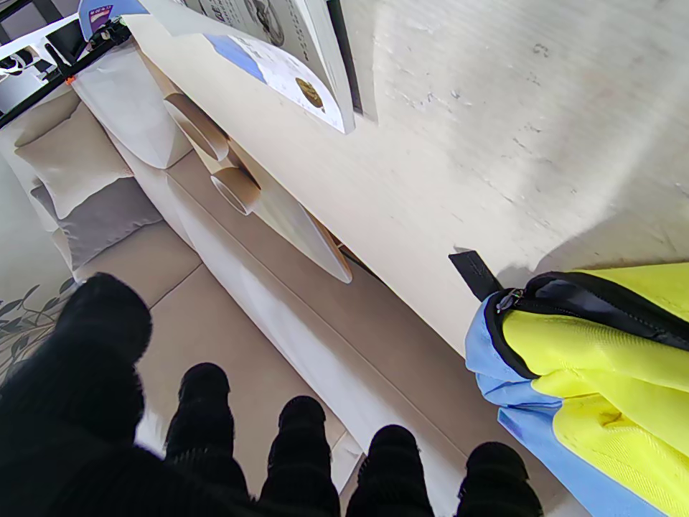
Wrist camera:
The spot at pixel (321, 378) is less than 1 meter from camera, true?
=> yes
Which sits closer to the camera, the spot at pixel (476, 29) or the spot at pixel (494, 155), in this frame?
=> the spot at pixel (476, 29)
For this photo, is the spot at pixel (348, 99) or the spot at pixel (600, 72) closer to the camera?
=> the spot at pixel (600, 72)
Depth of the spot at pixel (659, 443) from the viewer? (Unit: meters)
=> 0.171 meters
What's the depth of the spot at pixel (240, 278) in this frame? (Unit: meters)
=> 0.642 meters
